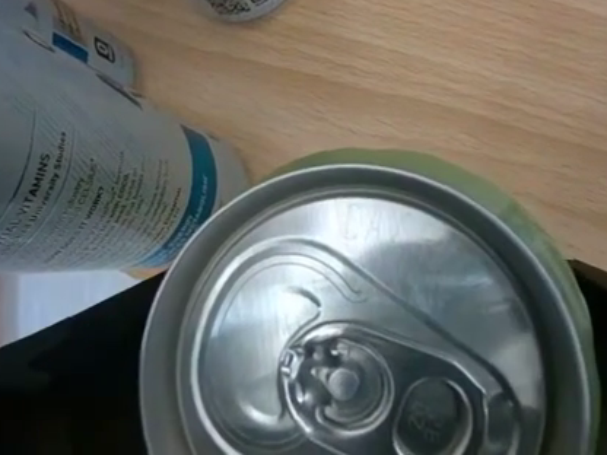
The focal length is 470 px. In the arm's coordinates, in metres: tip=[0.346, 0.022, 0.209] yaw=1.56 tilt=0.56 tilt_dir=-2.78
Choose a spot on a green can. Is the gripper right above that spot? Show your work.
Green can: at (365, 324)
Spot straight below the gripper: (376, 279)
Gap right in the picture ≈ 0.004 m
Gap up in the picture ≈ -0.006 m
Picture right, in the arm's axes = (cos(yaw), sin(yaw)) = (cos(1.56), sin(1.56)) = (0.011, 1.000)
Picture up, in the arm's axes = (-sin(yaw), cos(yaw)) = (-1.000, 0.011)
Move = gap right · picture right + gap up · picture up = 0.004 · (0.011, 1.000) + (-0.006) · (-1.000, 0.011) = (0.006, 0.004) m
Goal = tip + move = (0.346, 0.022) + (0.006, 0.004) = (0.352, 0.026) m
Length of the move = √(0.006² + 0.004²) = 0.007 m
Lined up (within 0.02 m)? 0.007 < 0.02, so yes
